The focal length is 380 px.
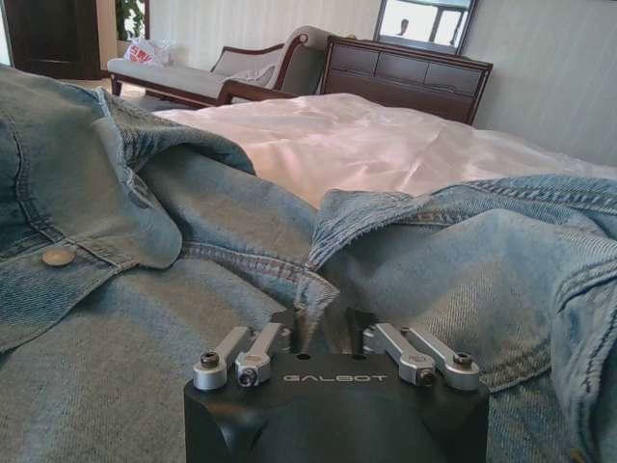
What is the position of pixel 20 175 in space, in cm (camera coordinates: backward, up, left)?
(-26.3, 4.1, 19.9)

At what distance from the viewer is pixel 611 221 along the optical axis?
0.677 feet

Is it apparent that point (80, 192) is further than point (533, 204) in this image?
Yes

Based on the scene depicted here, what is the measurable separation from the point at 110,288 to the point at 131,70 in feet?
11.743

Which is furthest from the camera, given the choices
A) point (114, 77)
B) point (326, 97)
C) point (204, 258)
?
point (114, 77)

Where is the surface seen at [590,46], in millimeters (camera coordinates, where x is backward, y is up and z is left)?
(-2603, 1299, -1996)

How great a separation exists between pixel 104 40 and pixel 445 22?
371.3 cm

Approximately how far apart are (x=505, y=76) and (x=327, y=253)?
326.6 centimetres

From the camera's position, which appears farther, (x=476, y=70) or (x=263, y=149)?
(x=476, y=70)

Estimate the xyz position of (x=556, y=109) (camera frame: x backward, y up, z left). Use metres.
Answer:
(-2.794, 0.928, -1.894)

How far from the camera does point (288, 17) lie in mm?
3280

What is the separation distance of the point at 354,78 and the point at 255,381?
116.45 inches

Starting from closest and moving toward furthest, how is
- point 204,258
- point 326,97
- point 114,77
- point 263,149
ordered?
point 204,258 < point 263,149 < point 326,97 < point 114,77

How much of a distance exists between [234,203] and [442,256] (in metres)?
0.176

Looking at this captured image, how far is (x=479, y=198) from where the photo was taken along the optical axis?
9.66 inches

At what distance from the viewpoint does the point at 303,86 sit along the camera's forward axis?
10.031ft

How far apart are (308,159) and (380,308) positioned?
1.127ft

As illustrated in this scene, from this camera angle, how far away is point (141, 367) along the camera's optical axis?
18.9 centimetres

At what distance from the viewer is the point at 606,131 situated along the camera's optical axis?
8.939 feet

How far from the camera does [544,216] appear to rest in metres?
0.227

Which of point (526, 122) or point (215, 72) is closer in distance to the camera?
point (526, 122)

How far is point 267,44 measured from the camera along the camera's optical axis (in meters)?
3.427

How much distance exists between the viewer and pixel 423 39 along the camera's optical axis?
9.656 feet
